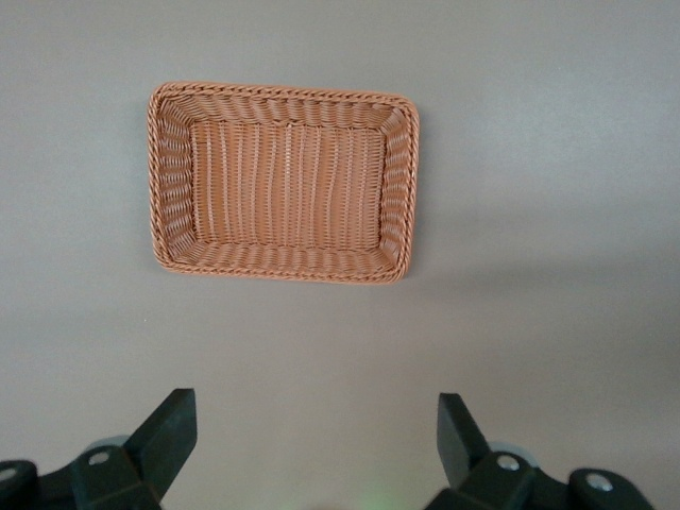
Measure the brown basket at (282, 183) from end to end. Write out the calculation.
Real size ≈ 34.5 cm
Edges: (150, 175), (414, 190)
Apparent size = √((414 - 150)² + (190 - 175)²) = 264 px
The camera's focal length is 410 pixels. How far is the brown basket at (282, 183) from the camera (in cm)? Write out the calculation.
Depth = focal length × real size / apparent size = 410 × 34.5 / 264 = 53.6 cm
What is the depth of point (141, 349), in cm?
63.7
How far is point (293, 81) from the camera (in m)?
0.568
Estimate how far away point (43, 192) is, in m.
0.593
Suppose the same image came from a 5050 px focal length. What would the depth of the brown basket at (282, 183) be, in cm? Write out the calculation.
Depth = focal length × real size / apparent size = 5050 × 34.5 / 264 = 659.9 cm
